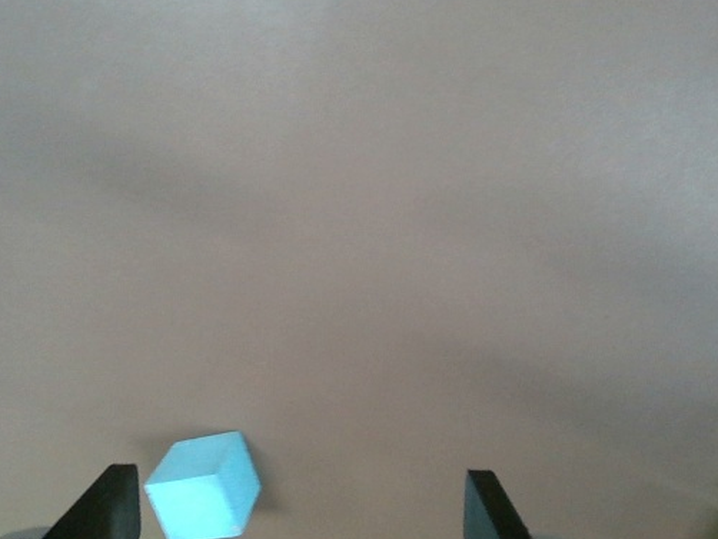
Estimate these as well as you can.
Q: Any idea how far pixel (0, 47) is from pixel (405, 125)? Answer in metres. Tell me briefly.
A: Close to 0.290 metres.
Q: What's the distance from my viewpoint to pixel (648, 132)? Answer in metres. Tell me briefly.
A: The camera is 0.361 metres from pixel (648, 132).
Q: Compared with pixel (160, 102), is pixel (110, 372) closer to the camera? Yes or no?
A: no
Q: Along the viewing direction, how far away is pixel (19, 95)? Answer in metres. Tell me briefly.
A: It's 0.392 metres away.
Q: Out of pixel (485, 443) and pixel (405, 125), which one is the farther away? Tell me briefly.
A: It's pixel (485, 443).
